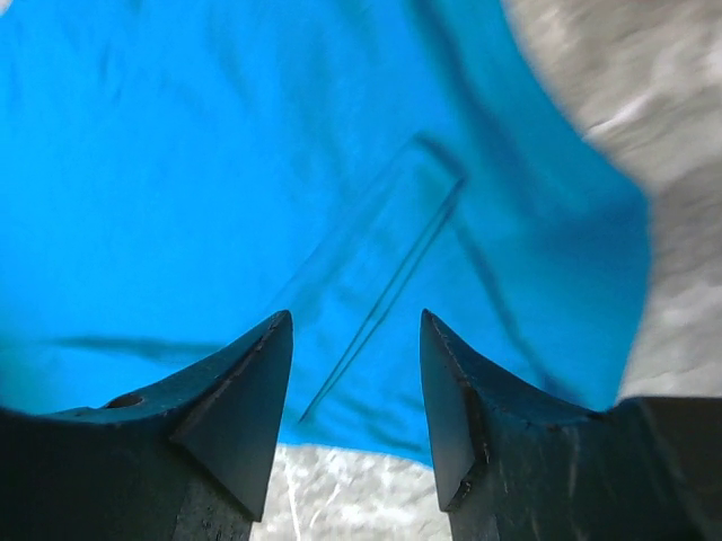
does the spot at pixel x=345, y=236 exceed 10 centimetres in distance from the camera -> Yes.
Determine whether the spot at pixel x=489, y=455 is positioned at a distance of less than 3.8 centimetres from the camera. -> No.
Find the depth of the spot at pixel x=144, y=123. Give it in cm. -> 27.9 centimetres.
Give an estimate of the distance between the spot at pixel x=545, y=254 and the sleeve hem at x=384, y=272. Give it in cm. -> 7.6 centimetres.
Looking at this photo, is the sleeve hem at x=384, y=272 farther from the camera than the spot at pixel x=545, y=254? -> Yes.
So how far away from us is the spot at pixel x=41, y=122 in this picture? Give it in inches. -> 13.0 inches.
